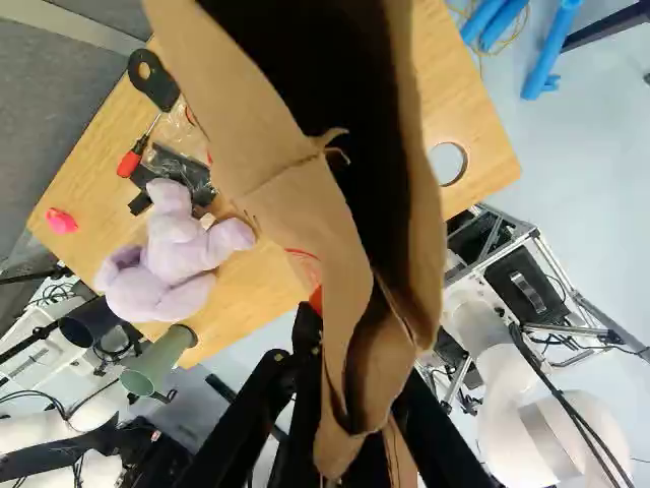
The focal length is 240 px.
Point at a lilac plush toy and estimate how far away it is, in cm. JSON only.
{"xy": [172, 254], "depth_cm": 47.0}
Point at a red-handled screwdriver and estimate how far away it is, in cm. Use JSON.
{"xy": [129, 162], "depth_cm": 50.0}
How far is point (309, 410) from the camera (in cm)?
9.8
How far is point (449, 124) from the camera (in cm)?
43.9
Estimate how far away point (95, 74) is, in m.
0.446
